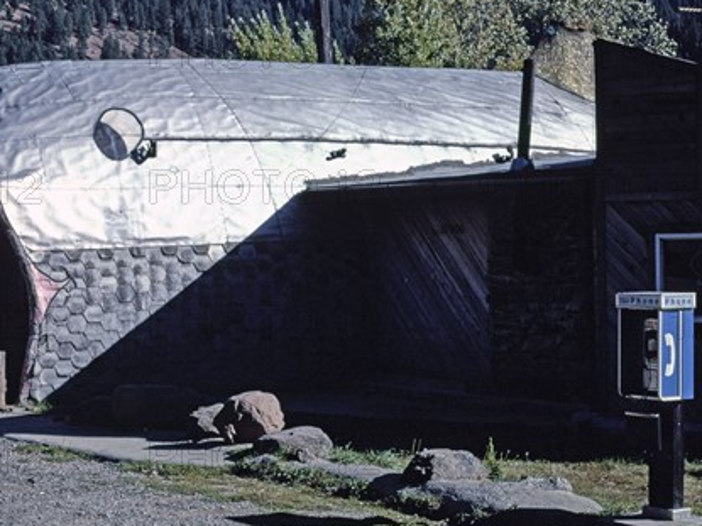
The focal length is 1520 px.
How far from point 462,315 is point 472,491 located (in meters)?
8.27

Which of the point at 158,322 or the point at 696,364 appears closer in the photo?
the point at 696,364

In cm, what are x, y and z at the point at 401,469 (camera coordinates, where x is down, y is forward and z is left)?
(173, 1279, -42)

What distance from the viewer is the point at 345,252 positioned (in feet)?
67.6

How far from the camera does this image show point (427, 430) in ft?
52.1

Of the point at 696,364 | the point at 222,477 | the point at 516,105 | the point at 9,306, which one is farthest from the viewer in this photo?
the point at 516,105

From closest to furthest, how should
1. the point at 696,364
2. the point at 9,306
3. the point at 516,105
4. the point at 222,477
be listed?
the point at 222,477 → the point at 696,364 → the point at 9,306 → the point at 516,105

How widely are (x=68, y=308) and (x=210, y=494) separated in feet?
25.2

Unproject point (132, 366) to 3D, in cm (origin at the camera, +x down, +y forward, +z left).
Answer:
(130, 1917, 276)

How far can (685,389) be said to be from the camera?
10.3 meters

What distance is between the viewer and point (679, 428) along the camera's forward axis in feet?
33.4

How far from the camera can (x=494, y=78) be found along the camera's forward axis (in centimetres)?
2527

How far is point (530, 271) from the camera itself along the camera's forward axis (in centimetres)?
1710

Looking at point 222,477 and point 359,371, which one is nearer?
point 222,477

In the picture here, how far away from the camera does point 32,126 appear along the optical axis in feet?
63.1

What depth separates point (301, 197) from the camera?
809 inches

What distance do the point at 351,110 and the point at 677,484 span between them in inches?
487

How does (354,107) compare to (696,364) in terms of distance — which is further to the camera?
(354,107)

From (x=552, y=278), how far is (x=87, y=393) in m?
6.04

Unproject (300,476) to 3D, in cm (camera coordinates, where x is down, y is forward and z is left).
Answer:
(173, 1235, 41)

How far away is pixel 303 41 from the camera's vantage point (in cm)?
4011

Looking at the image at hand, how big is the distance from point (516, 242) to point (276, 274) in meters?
4.07

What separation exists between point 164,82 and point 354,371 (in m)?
4.75
